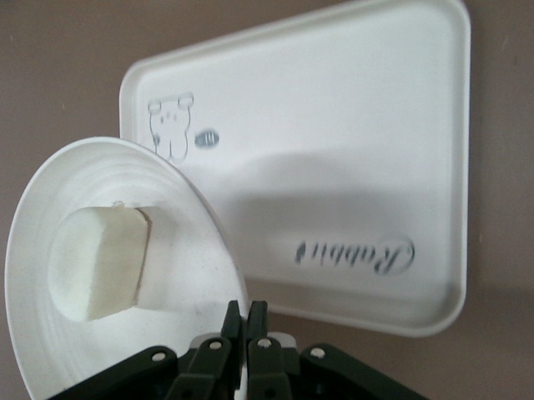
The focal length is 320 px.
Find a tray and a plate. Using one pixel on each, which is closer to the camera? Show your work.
Tray: at (315, 125), depth: about 24.2 cm
Plate: at (192, 277), depth: about 17.3 cm
Comparison: 17.3 < 24.2
Answer: plate
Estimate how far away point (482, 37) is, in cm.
19.5
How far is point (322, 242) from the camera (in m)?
0.244
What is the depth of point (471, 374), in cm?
20.6
